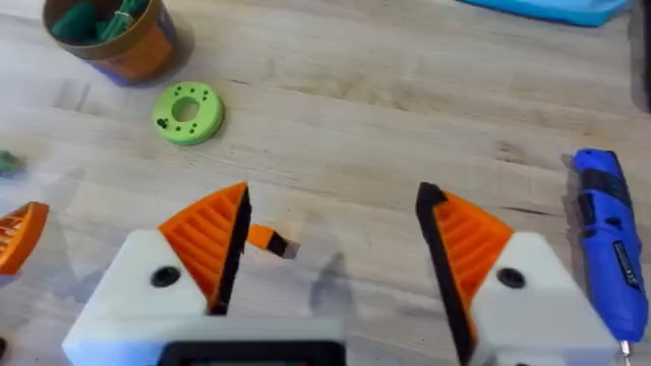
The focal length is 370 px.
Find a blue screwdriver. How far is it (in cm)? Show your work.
Location: (610, 244)
Edge pixels: (599, 150), (621, 341)
Size in pixels = sqrt((621 - 599)**2 + (341 - 150)**2) = 192 px
Actual size ~ 20.0 cm
Depth = focal length * actual size / size in pixels = 370 * 20.0 / 192 = 38.5 cm
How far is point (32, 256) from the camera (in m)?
0.456
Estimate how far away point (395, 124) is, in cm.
48.3
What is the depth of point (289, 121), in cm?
49.4
